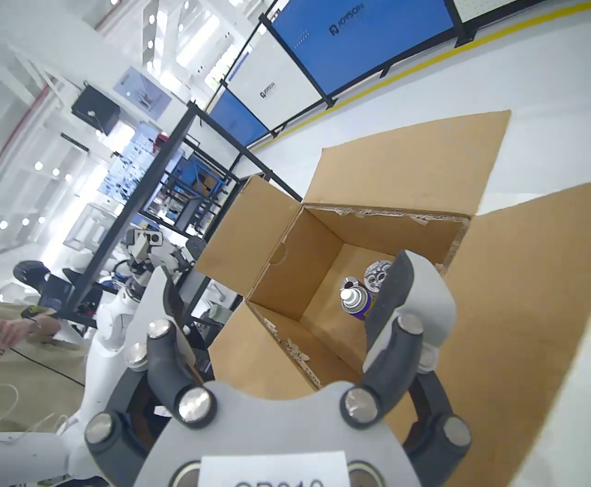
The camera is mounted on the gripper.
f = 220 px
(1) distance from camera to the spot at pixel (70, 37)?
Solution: Around 263.5 cm
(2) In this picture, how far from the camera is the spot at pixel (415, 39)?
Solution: Around 171.2 cm
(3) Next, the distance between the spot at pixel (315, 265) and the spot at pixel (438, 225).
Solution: Around 29.9 cm
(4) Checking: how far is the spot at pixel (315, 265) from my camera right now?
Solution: Around 51.3 cm
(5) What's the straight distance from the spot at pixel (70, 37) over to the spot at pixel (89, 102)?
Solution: Around 90.8 cm
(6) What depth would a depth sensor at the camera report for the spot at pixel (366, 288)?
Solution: Around 38.6 cm
